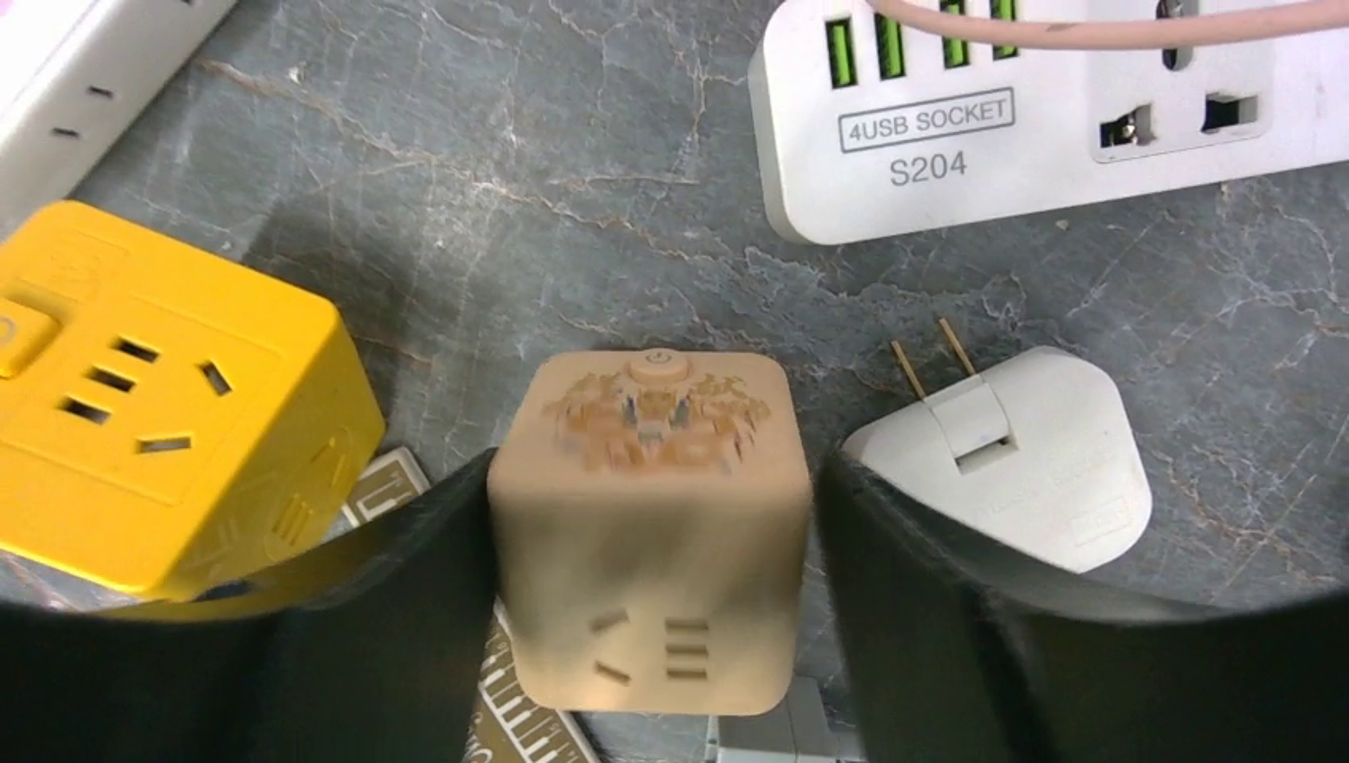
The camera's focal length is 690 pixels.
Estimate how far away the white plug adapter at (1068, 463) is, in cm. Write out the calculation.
Actual size ≈ 6.0 cm
Endpoints: (927, 396), (1151, 503)
Size in pixels = √((1151 - 927)² + (503 - 396)²) = 248 px
Depth = focal length · actual size / size in pixels = 690 · 6.0 / 248 = 16.7 cm
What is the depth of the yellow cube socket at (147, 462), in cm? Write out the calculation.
Actual size ≈ 6.1 cm
Endpoints: (103, 584), (221, 258)
Size in pixels = √((221 - 103)² + (584 - 258)²) = 347 px
Depth = focal length · actual size / size in pixels = 690 · 6.1 / 347 = 12.1 cm
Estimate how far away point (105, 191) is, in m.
0.173
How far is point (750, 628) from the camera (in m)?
0.118
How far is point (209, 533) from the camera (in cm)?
11.3
